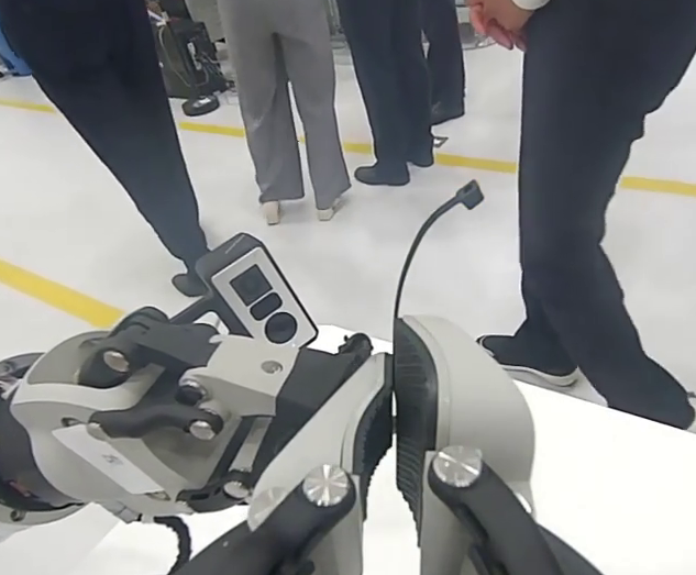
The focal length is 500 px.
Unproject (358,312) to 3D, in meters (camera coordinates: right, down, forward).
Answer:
(0.048, 0.100, 1.681)

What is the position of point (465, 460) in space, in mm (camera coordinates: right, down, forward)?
(21, 31, 83)

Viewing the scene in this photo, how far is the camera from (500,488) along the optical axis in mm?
78

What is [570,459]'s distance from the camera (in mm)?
421

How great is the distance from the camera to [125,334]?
0.155 meters

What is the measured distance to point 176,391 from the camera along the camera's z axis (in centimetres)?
15.2

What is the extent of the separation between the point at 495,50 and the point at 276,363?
3.942 m

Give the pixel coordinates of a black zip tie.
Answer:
(406, 269)

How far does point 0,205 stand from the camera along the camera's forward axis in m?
2.825

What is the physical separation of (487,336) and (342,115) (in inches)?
83.29

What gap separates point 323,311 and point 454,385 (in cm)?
163.0

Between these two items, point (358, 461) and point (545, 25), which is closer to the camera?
point (358, 461)

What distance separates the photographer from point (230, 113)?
11.269ft

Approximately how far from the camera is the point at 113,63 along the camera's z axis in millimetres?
1469

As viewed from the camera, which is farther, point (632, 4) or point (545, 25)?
point (545, 25)

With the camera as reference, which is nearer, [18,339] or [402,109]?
[18,339]

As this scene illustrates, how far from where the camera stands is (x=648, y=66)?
66.3 centimetres

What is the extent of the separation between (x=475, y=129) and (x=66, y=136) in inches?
104.03
